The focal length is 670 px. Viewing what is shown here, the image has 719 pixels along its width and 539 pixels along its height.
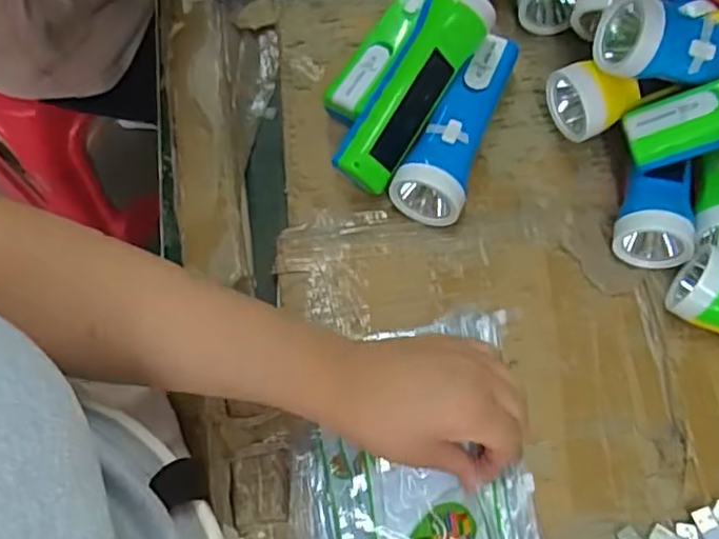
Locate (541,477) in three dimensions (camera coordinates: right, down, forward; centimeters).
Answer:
(11.9, 13.6, 43.6)

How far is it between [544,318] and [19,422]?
37.2cm

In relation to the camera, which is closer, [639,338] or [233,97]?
[639,338]

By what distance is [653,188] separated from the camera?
18.65 inches

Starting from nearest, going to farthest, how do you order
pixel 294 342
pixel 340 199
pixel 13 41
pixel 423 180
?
pixel 294 342
pixel 423 180
pixel 340 199
pixel 13 41

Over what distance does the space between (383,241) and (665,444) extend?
239mm

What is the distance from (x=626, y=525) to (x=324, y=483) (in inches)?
7.57

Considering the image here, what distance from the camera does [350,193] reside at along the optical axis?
51.2 centimetres

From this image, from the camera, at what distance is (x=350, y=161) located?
476 mm

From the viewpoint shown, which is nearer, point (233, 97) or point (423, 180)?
point (423, 180)

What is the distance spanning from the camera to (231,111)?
52.8 cm

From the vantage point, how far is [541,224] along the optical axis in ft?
1.647

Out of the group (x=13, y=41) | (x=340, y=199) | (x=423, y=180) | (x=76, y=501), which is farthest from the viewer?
(x=13, y=41)

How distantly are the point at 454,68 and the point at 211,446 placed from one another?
0.319 meters

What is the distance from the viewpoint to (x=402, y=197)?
1.590ft

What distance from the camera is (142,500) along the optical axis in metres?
0.301

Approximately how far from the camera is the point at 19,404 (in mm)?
180

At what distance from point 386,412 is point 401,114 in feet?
0.748

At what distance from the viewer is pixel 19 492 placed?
17.1 centimetres

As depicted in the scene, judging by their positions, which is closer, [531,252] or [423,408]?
[423,408]

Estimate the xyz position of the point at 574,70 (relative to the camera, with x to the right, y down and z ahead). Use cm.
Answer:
(15.4, -14.3, 47.5)

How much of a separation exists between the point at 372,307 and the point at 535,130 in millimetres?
197

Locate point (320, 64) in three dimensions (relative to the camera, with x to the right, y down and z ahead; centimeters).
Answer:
(-3.2, -17.1, 56.3)
